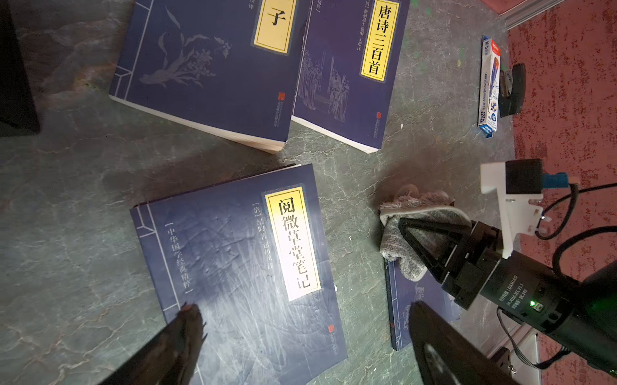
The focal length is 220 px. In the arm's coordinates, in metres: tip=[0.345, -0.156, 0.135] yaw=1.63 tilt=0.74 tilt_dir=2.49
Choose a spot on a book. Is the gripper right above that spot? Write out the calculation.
Book: pixel (234, 249)
Spot straight below the gripper: (249, 266)
Gap right in the picture ≈ -0.011 m
Gap up in the picture ≈ 0.014 m
Picture right, in the arm's axes = (cos(yaw), sin(yaw)) = (cos(1.63), sin(1.63)) = (-0.059, 0.998)
Picture up, in the arm's axes = (-sin(yaw), cos(yaw)) = (-0.998, -0.059)
Move = gap right × picture right + gap up × picture up = -0.011 × (-0.059, 0.998) + 0.014 × (-0.998, -0.059) = (-0.013, -0.012) m
Goal = tip + move = (0.345, -0.156) + (-0.013, -0.012) = (0.332, -0.168) m
Length of the move = √((-0.013)² + (-0.012)²) = 0.018 m
Lined up (within 0.02 m)? 0.018 < 0.02, so yes
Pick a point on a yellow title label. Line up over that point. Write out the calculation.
Yellow title label: pixel (286, 202)
Spot straight below the gripper: (249, 266)
Gap right in the picture ≈ 0.026 m
Gap up in the picture ≈ 0.048 m
Picture right, in the arm's axes = (cos(yaw), sin(yaw)) = (cos(1.63), sin(1.63)) = (-0.059, 0.998)
Picture up, in the arm's axes = (-sin(yaw), cos(yaw)) = (-0.998, -0.059)
Move = gap right × picture right + gap up × picture up = 0.026 × (-0.059, 0.998) + 0.048 × (-0.998, -0.059) = (-0.049, 0.023) m
Goal = tip + move = (0.345, -0.156) + (-0.049, 0.023) = (0.296, -0.133) m
Length of the move = √((-0.049)² + 0.023²) = 0.054 m
Lined up to begin with (within 0.02 m)? 0.054 ≥ 0.02, so no
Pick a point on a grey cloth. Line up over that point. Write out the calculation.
Grey cloth: pixel (429, 207)
Spot straight below the gripper: (249, 266)
Gap right in the picture ≈ 0.207 m
Gap up in the picture ≈ 0.043 m
Picture right, in the arm's axes = (cos(yaw), sin(yaw)) = (cos(1.63), sin(1.63)) = (-0.059, 0.998)
Picture up, in the arm's axes = (-sin(yaw), cos(yaw)) = (-0.998, -0.059)
Move = gap right × picture right + gap up × picture up = 0.207 × (-0.059, 0.998) + 0.043 × (-0.998, -0.059) = (-0.055, 0.204) m
Goal = tip + move = (0.345, -0.156) + (-0.055, 0.204) = (0.290, 0.048) m
Length of the move = √((-0.055)² + 0.204²) = 0.211 m
Lined up to begin with (within 0.02 m)? 0.211 ≥ 0.02, so no
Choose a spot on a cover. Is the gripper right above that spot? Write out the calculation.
Cover: pixel (209, 62)
Spot straight below the gripper: (249, 266)
Gap right in the picture ≈ -0.032 m
Gap up in the picture ≈ 0.157 m
Picture right, in the arm's axes = (cos(yaw), sin(yaw)) = (cos(1.63), sin(1.63)) = (-0.059, 0.998)
Picture up, in the arm's axes = (-sin(yaw), cos(yaw)) = (-0.998, -0.059)
Move = gap right × picture right + gap up × picture up = -0.032 × (-0.059, 0.998) + 0.157 × (-0.998, -0.059) = (-0.155, -0.041) m
Goal = tip + move = (0.345, -0.156) + (-0.155, -0.041) = (0.190, -0.197) m
Length of the move = √((-0.155)² + (-0.041)²) = 0.160 m
Lined up (within 0.02 m)? 0.160 ≥ 0.02, so no
